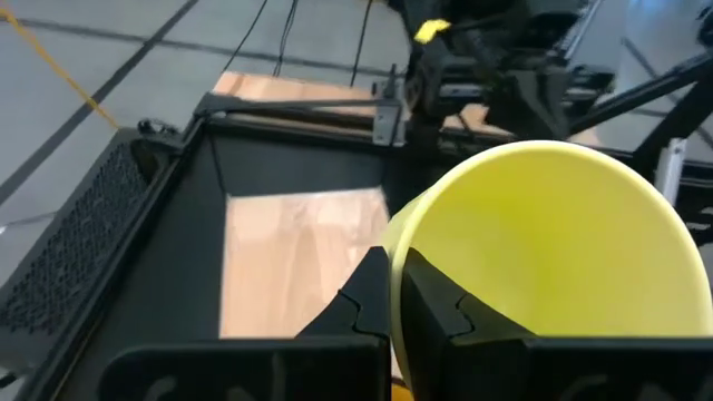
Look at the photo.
### How far away from the viewer does the spot at <342, 206> sit? [inches] Number only.
19.0

### which one is more distant the spot at <39, 64> or the spot at <196, 135>
spot at <39, 64>

### Camera distance of the spot at <406, 287>? [inches] Number only.
3.4

### What's the distance between the spot at <39, 64> and the spot at <196, 135>? [inches] Number only.
79.8

### The spot at <315, 86> and the spot at <90, 39>: which one is nearer to the camera?
spot at <315, 86>

### The spot at <160, 18> — depth? [inches] Number only.
87.8

### how far the spot at <90, 39> from the spot at <160, 18>
[inches] Number only.
16.5

